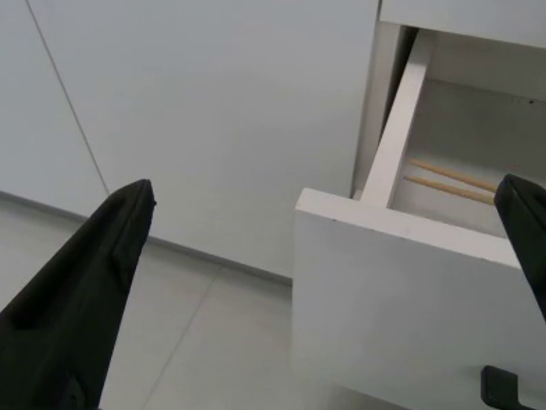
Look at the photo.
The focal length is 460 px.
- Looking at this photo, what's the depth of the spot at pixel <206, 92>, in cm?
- About 50.3 cm from the camera.
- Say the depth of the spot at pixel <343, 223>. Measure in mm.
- Roughly 239 mm from the viewpoint.
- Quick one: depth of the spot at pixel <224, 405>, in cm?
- The spot at pixel <224, 405> sits about 64.8 cm away.
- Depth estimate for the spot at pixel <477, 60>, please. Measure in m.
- Estimated at 0.569 m.
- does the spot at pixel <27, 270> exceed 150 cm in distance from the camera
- No
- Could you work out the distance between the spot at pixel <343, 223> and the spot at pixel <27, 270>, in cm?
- That's roughly 75.9 cm.
